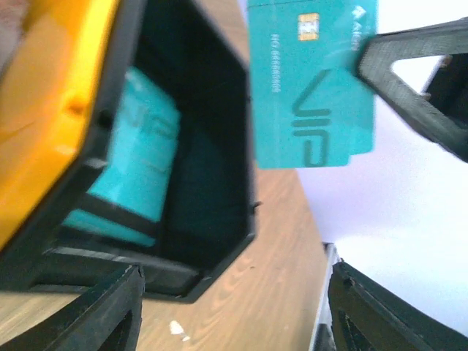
If the teal credit card @ [312, 107] were picked up and set down at the black plastic bin @ [205, 227], it would have traveled across the image to the left.
In image terms, the vertical direction the teal credit card @ [312, 107] must move to reach the black plastic bin @ [205, 227] is down.
